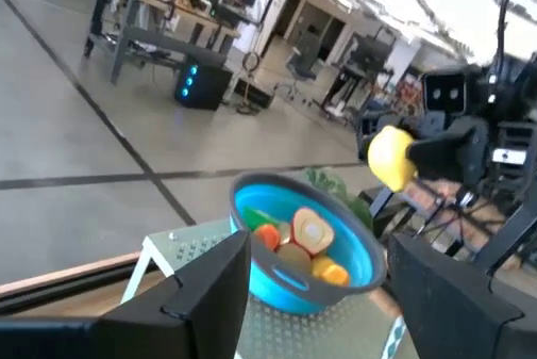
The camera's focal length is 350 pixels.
**Align with the blue bowl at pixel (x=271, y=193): left or right? Reply in plain English.**
Hmm, left.

**Tell me the distance from the camera to the blue bowl. Reply in plain English.**
Roughly 44.9 centimeters.

